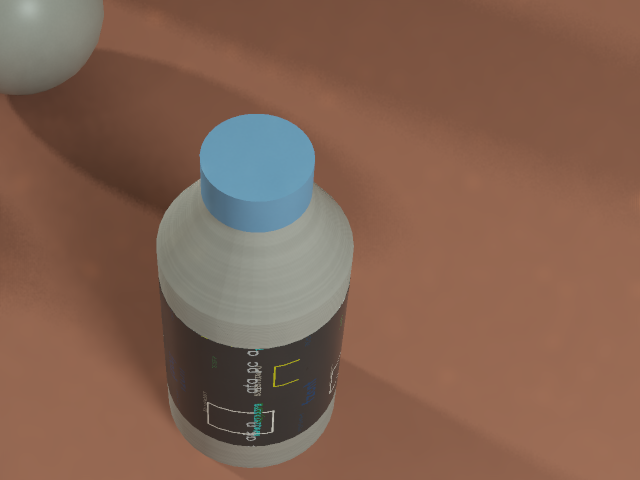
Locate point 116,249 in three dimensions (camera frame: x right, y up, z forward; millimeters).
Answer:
(-74, -3, 460)

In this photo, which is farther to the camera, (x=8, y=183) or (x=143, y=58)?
(x=143, y=58)

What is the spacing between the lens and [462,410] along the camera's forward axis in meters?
0.43

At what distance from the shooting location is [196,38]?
527 mm

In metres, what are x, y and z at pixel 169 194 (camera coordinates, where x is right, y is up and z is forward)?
(-0.057, 0.017, 0.477)

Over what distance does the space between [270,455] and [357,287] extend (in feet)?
0.26

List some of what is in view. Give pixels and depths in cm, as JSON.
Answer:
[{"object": "bottle", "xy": [253, 295], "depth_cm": 34.0}]

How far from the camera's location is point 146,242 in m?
0.46

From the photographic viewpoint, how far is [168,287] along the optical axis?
1.154ft

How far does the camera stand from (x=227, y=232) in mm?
334

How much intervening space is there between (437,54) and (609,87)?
7.2 centimetres

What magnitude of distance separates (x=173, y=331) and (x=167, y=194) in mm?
118

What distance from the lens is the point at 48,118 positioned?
0.50 m

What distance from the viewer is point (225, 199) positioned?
32.3cm

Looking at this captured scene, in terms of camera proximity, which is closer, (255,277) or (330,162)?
(255,277)

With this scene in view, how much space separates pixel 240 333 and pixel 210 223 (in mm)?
32

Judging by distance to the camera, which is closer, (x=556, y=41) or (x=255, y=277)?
(x=255, y=277)

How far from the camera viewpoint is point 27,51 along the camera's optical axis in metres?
0.46
